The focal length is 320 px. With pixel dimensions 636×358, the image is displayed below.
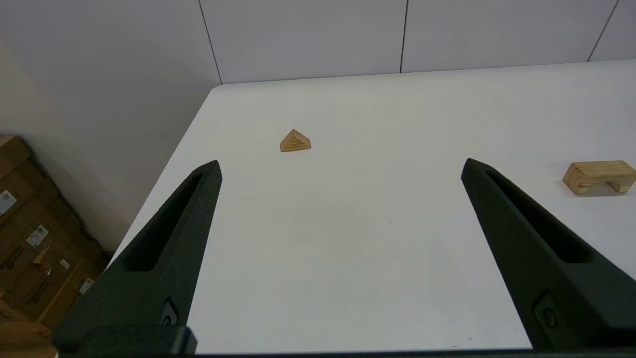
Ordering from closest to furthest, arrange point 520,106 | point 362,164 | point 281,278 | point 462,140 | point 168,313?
point 168,313 → point 281,278 → point 362,164 → point 462,140 → point 520,106

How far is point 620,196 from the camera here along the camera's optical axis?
0.391m

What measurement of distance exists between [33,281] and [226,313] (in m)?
0.977

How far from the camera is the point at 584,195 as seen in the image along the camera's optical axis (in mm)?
396

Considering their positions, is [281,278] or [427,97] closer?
[281,278]

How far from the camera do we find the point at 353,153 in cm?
49.1

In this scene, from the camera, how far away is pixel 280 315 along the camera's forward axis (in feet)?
0.985

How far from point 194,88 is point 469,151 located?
1.943ft

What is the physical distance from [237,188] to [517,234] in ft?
1.288

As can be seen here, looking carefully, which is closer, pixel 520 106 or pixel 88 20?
pixel 520 106

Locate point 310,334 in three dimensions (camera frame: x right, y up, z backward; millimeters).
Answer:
(-10, -136, -286)

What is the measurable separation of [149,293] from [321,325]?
9.88 inches

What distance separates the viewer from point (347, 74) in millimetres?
708

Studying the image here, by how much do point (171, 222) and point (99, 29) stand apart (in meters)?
0.752

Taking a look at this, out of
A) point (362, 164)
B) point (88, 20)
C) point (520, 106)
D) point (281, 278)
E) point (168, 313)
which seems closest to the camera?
point (168, 313)

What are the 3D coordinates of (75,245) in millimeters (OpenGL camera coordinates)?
(-833, -211, -1072)

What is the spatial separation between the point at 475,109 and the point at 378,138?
198mm

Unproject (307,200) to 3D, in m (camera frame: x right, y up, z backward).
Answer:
(-0.019, -0.023, -0.419)

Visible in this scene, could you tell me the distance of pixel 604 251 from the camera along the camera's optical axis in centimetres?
33.2

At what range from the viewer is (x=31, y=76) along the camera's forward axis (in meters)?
0.708

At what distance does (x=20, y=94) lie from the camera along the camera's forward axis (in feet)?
2.525

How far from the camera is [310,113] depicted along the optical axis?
1.941 feet

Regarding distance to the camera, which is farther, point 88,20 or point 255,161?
point 88,20
